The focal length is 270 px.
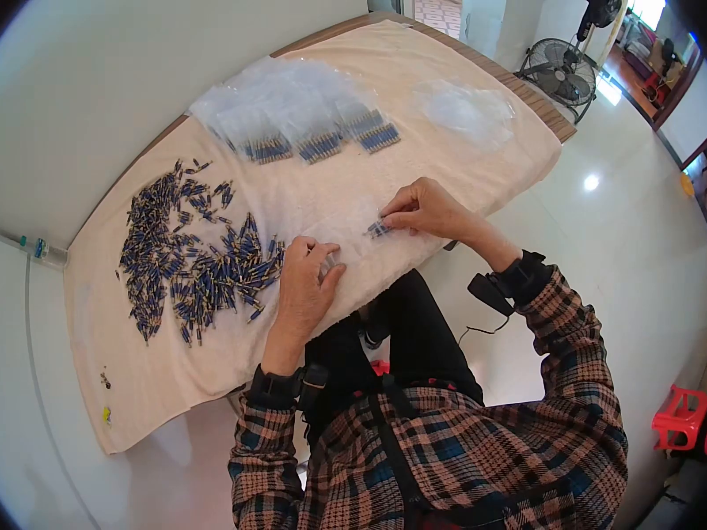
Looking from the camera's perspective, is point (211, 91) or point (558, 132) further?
point (211, 91)

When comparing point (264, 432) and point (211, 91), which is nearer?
point (264, 432)

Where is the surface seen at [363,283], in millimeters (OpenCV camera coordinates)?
(14, 25, 373)

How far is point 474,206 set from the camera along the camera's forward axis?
0.38 metres

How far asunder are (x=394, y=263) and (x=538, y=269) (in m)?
0.20

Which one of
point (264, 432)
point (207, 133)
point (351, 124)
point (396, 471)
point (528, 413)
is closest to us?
point (396, 471)

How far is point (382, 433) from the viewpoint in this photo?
26.2 cm

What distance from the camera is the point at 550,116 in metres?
0.41

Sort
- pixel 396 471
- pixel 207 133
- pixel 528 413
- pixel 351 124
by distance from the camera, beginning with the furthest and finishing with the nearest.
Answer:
pixel 207 133, pixel 351 124, pixel 528 413, pixel 396 471

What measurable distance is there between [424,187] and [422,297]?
1.258 feet

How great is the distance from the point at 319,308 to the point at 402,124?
343 mm

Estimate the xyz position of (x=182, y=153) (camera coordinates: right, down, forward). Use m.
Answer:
(-0.397, -0.263, 0.504)

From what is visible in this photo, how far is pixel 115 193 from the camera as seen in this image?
21.00 inches

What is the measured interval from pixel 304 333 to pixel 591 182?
7.309ft

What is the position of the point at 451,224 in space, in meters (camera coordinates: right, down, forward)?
(0.115, -0.047, 0.301)

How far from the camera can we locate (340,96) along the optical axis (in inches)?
16.23

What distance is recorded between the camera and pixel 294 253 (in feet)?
1.14

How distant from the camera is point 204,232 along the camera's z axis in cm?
43.7

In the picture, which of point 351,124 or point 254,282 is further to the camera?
point 351,124

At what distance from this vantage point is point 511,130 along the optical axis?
39.5cm

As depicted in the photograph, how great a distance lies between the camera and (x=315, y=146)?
427 millimetres

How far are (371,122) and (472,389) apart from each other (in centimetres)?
57.9

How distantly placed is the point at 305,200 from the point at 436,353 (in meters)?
0.45
